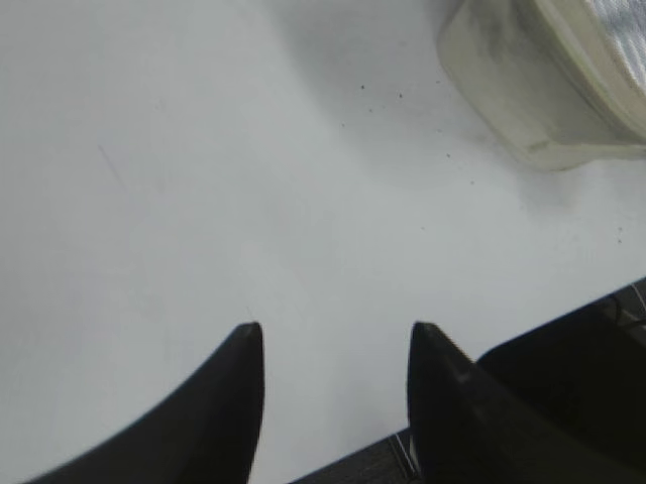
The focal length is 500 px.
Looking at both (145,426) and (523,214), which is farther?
(523,214)

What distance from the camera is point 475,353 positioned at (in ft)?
1.196

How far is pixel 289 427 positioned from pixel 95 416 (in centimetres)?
14.5

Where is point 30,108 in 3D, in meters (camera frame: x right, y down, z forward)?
(-0.225, -0.090, 0.386)

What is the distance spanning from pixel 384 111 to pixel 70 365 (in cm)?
30.4

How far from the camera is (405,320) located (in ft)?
1.206

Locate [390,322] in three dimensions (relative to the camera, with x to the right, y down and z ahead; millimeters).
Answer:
(50, 72, 368)

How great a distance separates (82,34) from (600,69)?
1.174ft

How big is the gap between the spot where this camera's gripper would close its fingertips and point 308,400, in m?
0.266

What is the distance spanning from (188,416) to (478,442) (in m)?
0.044

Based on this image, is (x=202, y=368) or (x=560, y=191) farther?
(x=560, y=191)

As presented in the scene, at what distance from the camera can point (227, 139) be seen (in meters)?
0.379

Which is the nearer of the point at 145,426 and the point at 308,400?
the point at 145,426

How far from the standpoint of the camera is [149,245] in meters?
0.378

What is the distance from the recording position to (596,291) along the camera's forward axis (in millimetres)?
363

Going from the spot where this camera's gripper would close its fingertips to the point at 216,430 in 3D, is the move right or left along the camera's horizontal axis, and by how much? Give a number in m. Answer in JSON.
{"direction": "left", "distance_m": 0.019}

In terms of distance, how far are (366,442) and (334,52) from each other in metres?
0.291

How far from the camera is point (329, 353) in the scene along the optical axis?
0.369m

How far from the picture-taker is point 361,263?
1.216ft

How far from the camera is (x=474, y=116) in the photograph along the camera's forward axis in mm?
370

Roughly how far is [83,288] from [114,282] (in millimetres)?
24

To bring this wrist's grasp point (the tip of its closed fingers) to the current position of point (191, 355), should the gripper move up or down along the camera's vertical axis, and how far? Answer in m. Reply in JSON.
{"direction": "down", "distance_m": 0.066}

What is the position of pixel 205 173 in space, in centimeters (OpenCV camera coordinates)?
(-9.0, -3.9, 37.8)

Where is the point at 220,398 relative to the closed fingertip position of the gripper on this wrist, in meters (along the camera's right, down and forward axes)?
(-0.019, -0.003, -0.037)

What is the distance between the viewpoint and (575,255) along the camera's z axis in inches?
14.35
